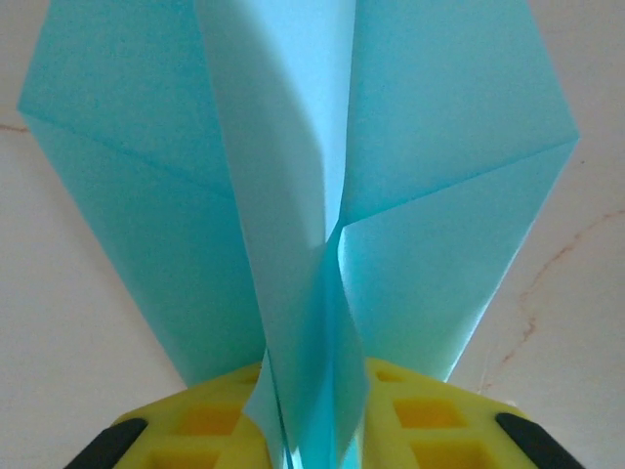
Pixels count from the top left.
Question: Find the depth of point (517, 220). Answer in inches. Just the number.
Answer: 3.7

Question: Give the 3D distance separating point (44, 21) and point (372, 231). Answer in inches. Just the number.
Answer: 3.8

Question: how far away is point (127, 251) from the camera in this shot
Answer in inches. Just the number.
Answer: 3.8

Question: Compute the norm of the vector from point (517, 220) to point (127, 251). Answer in inches. Just the number.
Answer: 3.8

Question: More than 7.5 in between the camera and point (372, 231)? (yes/no)
Answer: No

